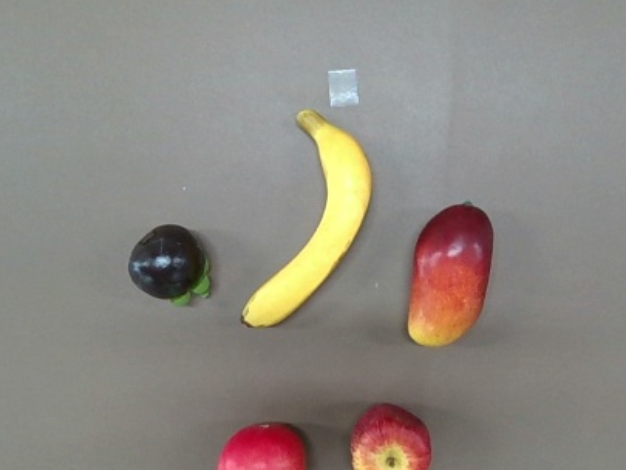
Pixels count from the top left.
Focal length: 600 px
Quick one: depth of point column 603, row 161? Point column 603, row 161 is at a depth of 19.7 in.
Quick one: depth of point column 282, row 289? Point column 282, row 289 is at a depth of 19.8 in.
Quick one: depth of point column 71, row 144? Point column 71, row 144 is at a depth of 21.5 in.
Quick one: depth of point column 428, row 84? Point column 428, row 84 is at a depth of 20.1 in.
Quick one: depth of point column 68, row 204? Point column 68, row 204 is at a depth of 21.7 in.
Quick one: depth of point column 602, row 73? Point column 602, row 73 is at a depth of 19.5 in.
